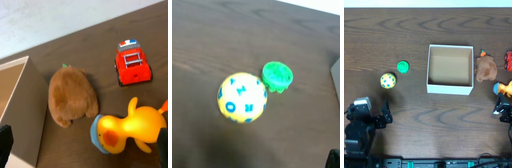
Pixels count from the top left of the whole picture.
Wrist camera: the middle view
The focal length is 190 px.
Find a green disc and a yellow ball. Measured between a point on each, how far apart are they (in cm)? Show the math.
Green disc: pixel (277, 75), depth ~ 30.9 cm
Yellow ball: pixel (241, 98), depth ~ 22.2 cm
Offset in the image plane ~ 7.1 cm
Depth offset = 30.9 - 22.2 = 8.7 cm
Straight-line distance = sqrt(offset in the image plane**2 + depth offset**2) = sqrt(7.1**2 + 8.7**2) = 11.2 cm
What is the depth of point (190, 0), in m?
0.454
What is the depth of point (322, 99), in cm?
32.8
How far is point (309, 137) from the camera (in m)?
0.273
